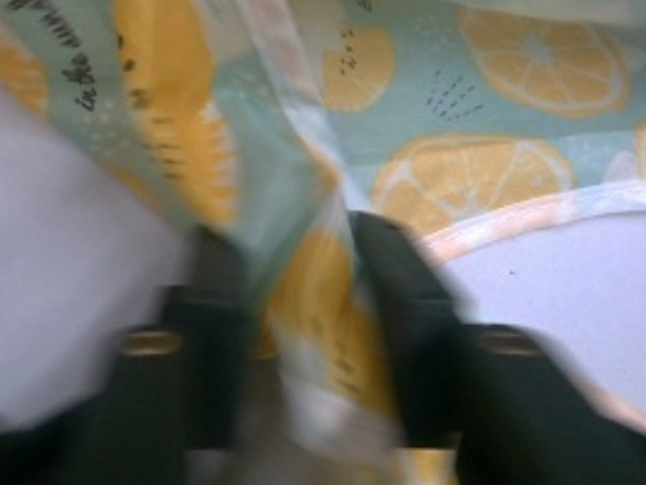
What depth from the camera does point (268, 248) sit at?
0.090 metres

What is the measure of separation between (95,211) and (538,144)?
0.098 m

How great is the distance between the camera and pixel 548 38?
5.55 inches

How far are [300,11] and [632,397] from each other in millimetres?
110

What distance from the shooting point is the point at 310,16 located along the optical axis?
0.403 ft

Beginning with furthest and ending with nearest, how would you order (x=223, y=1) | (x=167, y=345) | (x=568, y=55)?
(x=568, y=55) → (x=223, y=1) → (x=167, y=345)

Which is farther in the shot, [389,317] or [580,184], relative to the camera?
[580,184]

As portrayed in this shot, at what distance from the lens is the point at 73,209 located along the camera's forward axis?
114 millimetres

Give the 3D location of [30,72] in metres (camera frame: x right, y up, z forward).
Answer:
(-0.052, 0.030, 0.088)

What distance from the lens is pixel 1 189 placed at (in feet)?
0.366

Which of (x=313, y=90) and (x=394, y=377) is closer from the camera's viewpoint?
(x=394, y=377)

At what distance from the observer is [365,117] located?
0.382ft

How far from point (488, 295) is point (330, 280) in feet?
0.106

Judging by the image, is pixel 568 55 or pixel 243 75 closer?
pixel 243 75

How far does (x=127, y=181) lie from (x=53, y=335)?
35 millimetres

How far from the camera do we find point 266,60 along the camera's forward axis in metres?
0.092

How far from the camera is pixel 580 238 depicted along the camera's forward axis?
0.114 m

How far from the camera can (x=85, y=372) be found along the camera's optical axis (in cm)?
10.2

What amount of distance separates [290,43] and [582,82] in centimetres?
8.0

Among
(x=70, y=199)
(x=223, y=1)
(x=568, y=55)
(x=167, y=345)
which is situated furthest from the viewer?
(x=568, y=55)

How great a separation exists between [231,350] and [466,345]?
0.099 feet

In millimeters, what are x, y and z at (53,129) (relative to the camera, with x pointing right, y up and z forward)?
(-64, 27, 119)

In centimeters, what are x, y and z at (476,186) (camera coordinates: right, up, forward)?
(3.0, 1.1, 11.2)
